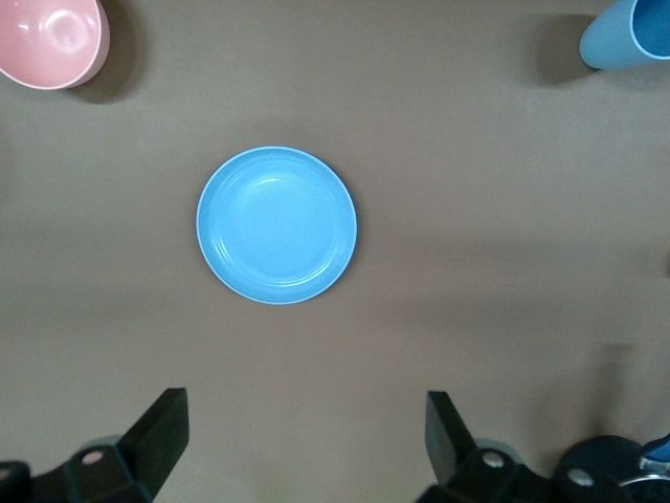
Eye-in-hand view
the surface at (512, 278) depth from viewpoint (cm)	53.8
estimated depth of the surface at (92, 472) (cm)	10.0
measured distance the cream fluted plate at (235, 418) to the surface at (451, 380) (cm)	not in this picture
